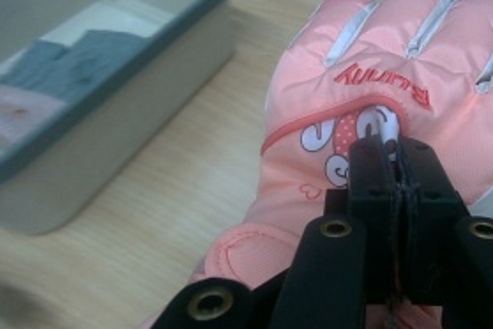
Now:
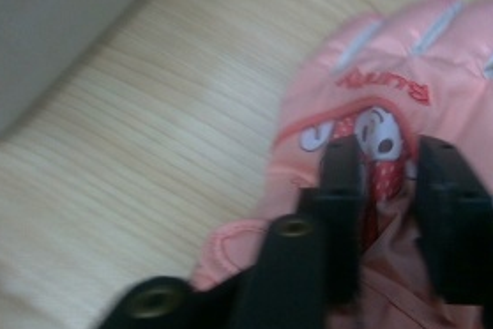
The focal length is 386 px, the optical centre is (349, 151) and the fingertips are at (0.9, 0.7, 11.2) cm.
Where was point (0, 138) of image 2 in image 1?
[64, 225]
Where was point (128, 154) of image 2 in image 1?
[146, 235]
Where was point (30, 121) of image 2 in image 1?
[83, 213]
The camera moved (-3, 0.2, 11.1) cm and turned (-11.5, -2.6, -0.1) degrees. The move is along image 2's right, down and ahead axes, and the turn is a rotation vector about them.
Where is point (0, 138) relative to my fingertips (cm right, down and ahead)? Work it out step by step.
In image 1: (64, 225)
Lens distortion: small
Corrected for the turn = (64, 225) rotated by (11.5, 2.6, 0.1) degrees = (95, 145)
Parallax in x = 95 - 0 = 95 px
Pixels from centre = 95 - 349 = -254 px
Depth = (focal length × move right - pixels from centre × move ahead) / parallax = (386 × (-3) - (-254) × 11.1) / 95 = (-1158 - (-2819.4)) / 95 = 1661.4 / 95 = 17.5 cm
Right of the camera ≈ -16.0 cm
Down from the camera ≈ -0.6 cm
Offset = (right, down, depth) - fingertips = (-16.0, -0.6, 17.5) - (0.9, 0.7, 11.2) = (-16.9, -1.3, 6.3) cm
Is that point where the fingertips would close? no
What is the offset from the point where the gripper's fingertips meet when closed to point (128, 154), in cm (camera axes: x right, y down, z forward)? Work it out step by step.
In image 1: (146, 235)
Lens distortion: small
Corrected for the turn = (146, 235) rotated by (11.5, 2.6, 0.1) degrees = (172, 155)
Parallax in x = 172 - 128 = 44 px
Pixels from centre = 172 - 349 = -177 px
Depth = (focal length × move right - pixels from centre × move ahead) / parallax = (386 × (-3) - (-177) × 11.1) / 44 = (-1158 - (-1964.7)) / 44 = 806.7 / 44 = 18.3 cm
Right of the camera = (x - centre x) × depth / focal length = (128 - 349) × 18.3 / 386 = -10.5 cm
Down from the camera = (y - centre y) × depth / focal length = (154 - 151) × 18.3 / 386 = 0.1 cm
Offset = (right, down, depth) - fingertips = (-10.5, 0.1, 18.3) - (0.9, 0.7, 11.2) = (-11.4, -0.6, 7.1) cm
Is that point where the fingertips would close? no
